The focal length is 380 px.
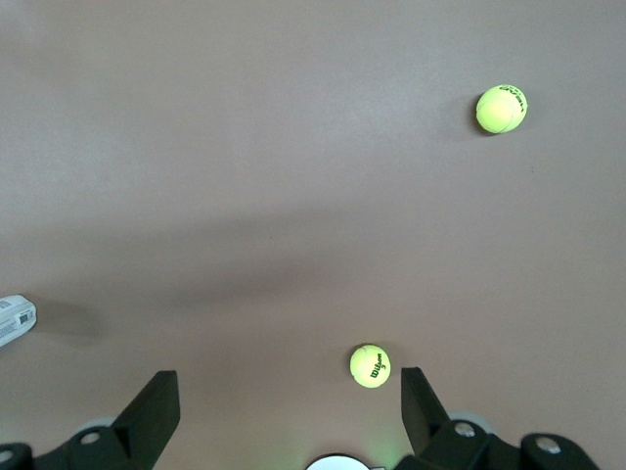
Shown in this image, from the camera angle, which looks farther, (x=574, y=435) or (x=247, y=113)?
(x=574, y=435)

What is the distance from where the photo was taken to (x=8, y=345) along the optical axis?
2.317 feet

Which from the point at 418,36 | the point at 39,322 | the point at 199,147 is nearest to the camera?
the point at 418,36

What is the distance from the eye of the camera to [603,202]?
599 mm

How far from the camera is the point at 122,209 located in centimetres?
63.7

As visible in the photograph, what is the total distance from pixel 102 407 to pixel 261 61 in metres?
0.702

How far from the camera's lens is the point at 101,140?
0.613 metres

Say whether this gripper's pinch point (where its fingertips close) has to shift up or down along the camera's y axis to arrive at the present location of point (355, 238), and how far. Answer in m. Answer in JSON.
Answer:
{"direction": "up", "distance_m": 0.057}

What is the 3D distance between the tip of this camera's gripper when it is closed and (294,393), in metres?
0.586

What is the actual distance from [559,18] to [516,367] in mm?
565

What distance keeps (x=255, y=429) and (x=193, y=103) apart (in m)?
0.599

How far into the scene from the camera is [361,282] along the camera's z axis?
64.8 cm

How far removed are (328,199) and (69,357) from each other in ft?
1.870

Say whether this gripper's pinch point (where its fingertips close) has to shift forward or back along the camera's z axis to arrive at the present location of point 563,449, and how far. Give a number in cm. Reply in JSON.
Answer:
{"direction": "back", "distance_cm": 7.2}

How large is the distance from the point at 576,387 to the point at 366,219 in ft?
1.608

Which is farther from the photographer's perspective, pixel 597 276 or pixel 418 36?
pixel 597 276

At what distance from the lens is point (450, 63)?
56.4 cm

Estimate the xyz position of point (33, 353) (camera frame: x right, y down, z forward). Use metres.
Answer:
(-0.532, 0.222, 0.709)

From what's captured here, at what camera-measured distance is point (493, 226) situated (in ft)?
2.022

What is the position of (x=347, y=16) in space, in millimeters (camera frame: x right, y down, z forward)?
(48, -326, 556)

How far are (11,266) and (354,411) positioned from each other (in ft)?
2.218

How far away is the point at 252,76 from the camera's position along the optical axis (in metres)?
0.581

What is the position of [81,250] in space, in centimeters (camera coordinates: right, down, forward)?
(-40.9, 2.4, 65.7)

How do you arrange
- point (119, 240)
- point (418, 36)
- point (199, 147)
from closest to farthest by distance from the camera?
point (418, 36) → point (199, 147) → point (119, 240)

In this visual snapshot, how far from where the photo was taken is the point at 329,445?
0.724 metres

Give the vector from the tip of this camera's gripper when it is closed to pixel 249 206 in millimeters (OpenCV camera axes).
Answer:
(-97, -110, 463)

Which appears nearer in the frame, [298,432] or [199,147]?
[199,147]
